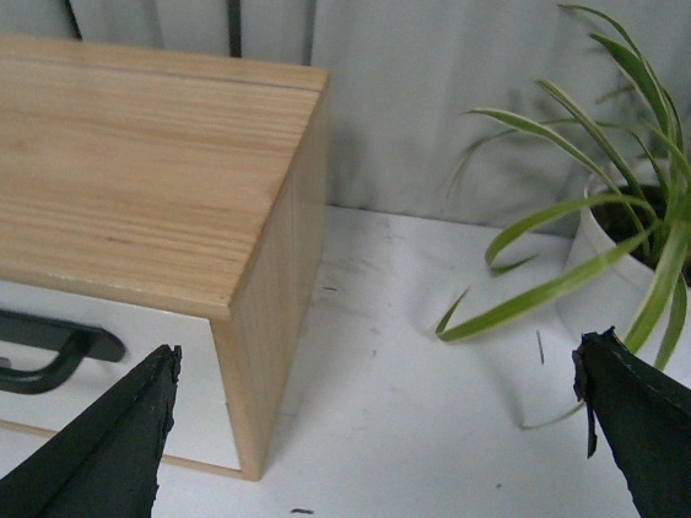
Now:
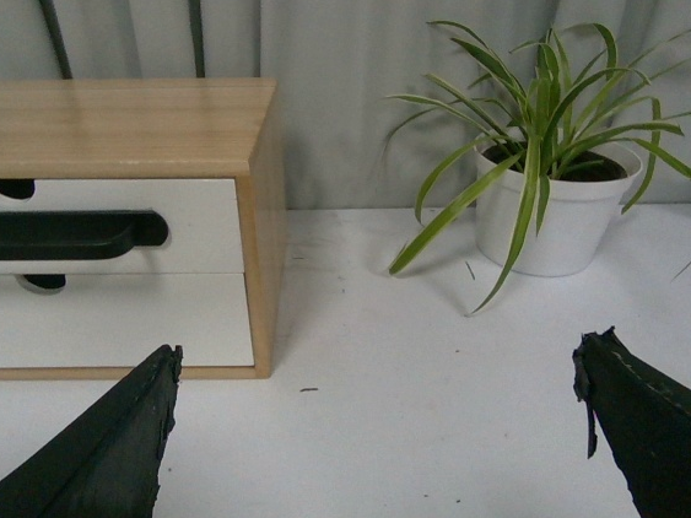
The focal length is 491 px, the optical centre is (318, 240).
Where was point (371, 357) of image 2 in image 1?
[388, 471]
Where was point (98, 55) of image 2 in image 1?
[107, 6]
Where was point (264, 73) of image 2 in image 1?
[317, 51]
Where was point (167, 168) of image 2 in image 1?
[115, 292]
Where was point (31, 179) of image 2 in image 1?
out of view
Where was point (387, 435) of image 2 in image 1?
out of view
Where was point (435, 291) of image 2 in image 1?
[488, 375]
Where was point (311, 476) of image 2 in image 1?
out of view
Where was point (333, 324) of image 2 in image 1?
[351, 406]
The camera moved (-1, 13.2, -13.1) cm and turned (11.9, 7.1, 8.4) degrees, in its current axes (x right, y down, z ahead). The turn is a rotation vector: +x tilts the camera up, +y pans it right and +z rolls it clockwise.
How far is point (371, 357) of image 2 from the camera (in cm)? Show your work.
Same point in image 1: (388, 471)
Lens distortion: small
Corrected for the turn = (388, 471) rotated by (-11.9, -7.1, -8.4) degrees = (376, 596)
Parallax in y = 596 - 357 = 239 px
Pixels from centre = 596 - 240 = 356 px
Depth = (focal length * move down - pixels from centre * move ahead) / parallax = (491 * 13.2 - 356 * (-13.1)) / 239 = (6481.2 - (-4663.6)) / 239 = 11144.8 / 239 = 46.6 cm
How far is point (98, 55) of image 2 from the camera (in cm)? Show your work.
Same point in image 1: (107, 6)
Lens distortion: small
Corrected for the turn = (107, 6) rotated by (-11.9, -7.1, -8.4) degrees = (23, 147)
Parallax in y = 147 - 55 = 92 px
Pixels from centre = 147 - 240 = -93 px
Depth = (focal length * move down - pixels from centre * move ahead) / parallax = (491 * 13.2 - (-93) * (-13.1)) / 92 = (6481.2 - 1218.3) / 92 = 5262.9 / 92 = 57.2 cm
